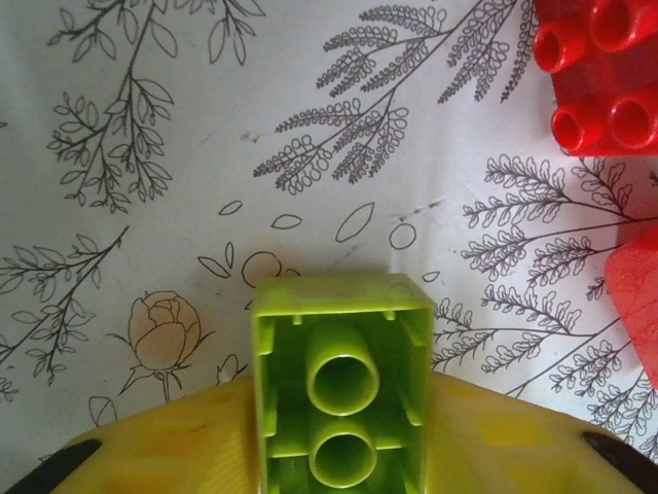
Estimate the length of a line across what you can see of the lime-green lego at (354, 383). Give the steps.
Actual size ~ 3.4 cm
Opposite edges: (255, 383), (427, 383)
Size in pixels = 427 - 255 = 172 px
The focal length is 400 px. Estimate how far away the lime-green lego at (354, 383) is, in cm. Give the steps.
Depth = focal length * actual size / size in pixels = 400 * 3.4 / 172 = 7.9 cm
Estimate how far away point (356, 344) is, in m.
0.077
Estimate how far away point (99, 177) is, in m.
0.081
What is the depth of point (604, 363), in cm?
10.2
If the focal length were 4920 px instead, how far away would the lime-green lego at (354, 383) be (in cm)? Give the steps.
Depth = focal length * actual size / size in pixels = 4920 * 3.4 / 172 = 97.3 cm
